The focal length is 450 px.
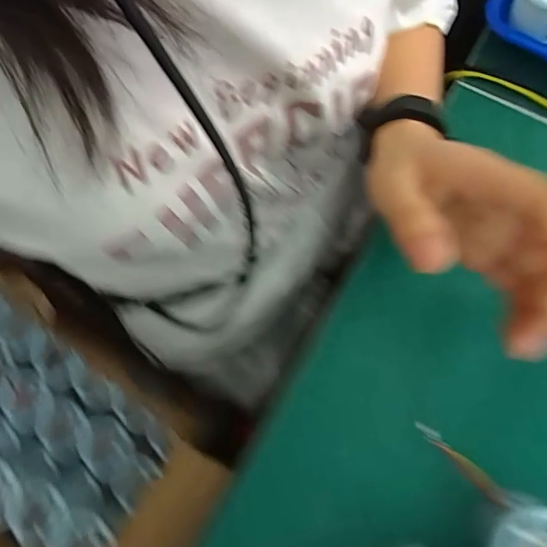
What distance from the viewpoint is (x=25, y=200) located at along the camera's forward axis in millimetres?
215

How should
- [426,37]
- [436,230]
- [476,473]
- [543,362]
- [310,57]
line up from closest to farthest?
1. [436,230]
2. [310,57]
3. [476,473]
4. [426,37]
5. [543,362]

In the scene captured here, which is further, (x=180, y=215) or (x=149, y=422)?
(x=149, y=422)

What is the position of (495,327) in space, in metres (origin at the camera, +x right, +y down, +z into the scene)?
(0.287, 0.068, 0.545)

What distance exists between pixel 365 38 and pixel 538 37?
202mm

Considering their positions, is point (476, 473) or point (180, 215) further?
point (476, 473)

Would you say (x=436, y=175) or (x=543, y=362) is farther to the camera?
(x=543, y=362)

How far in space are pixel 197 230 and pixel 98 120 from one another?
0.310 feet

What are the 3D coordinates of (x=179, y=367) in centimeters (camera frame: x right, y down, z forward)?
(-10.1, 10.3, 52.2)

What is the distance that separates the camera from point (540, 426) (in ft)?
1.564

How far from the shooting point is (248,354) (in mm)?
522

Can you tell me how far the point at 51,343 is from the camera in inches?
23.48

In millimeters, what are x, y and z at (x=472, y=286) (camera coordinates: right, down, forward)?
(272, 17, 576)

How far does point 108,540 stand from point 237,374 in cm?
20.1

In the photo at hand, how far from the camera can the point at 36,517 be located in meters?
0.508

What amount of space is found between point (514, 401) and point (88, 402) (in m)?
0.516

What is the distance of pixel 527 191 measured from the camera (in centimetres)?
16.2

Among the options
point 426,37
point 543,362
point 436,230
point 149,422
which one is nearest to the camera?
point 436,230

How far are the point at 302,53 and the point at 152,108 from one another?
0.086m

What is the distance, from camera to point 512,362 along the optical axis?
51.8cm

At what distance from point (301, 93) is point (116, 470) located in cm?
49.4

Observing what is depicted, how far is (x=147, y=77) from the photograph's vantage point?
0.653ft

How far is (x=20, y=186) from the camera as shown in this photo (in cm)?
20.5
